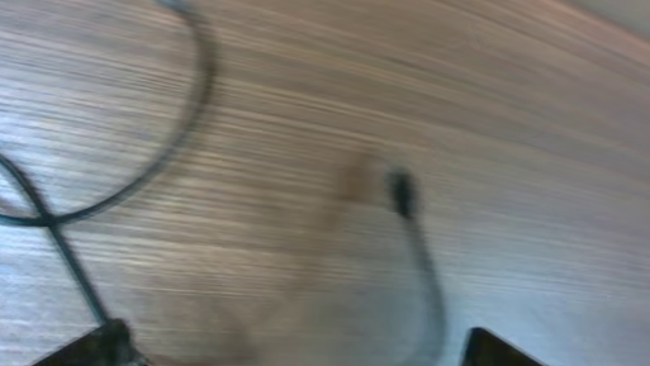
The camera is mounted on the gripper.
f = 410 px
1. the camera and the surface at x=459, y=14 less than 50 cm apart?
yes
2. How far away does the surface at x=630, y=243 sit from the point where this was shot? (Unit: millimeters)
approximately 261 mm
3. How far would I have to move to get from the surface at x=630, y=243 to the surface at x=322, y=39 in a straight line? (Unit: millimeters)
approximately 227 mm
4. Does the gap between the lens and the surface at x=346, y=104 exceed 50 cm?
no
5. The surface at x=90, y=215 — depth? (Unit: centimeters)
approximately 15.3 cm
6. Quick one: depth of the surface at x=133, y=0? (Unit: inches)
approximately 6.6 in
